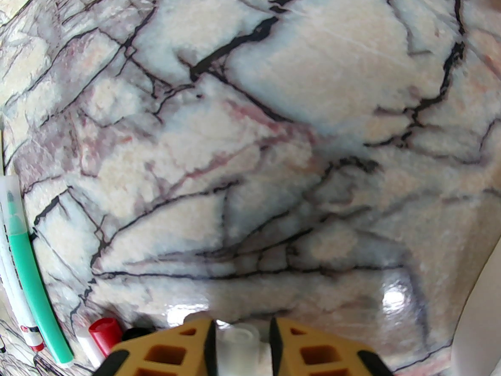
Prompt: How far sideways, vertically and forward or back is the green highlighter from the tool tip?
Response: Left: 14.3 cm, up: 1.3 cm, forward: 4.5 cm

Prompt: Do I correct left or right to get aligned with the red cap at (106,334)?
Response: Left

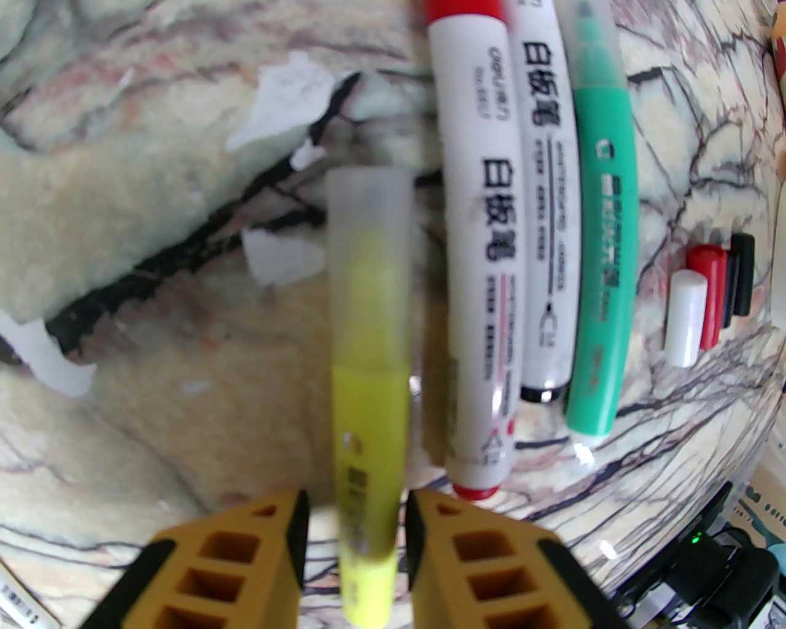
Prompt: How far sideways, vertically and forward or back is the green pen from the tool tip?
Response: Right: 6.3 cm, up: 9.6 cm, forward: 2.4 cm

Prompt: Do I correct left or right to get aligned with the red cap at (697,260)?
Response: Right

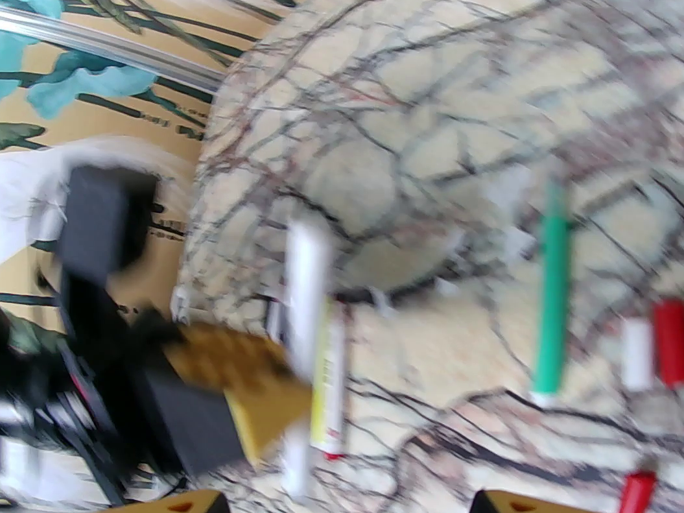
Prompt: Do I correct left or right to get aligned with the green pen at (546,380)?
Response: Right

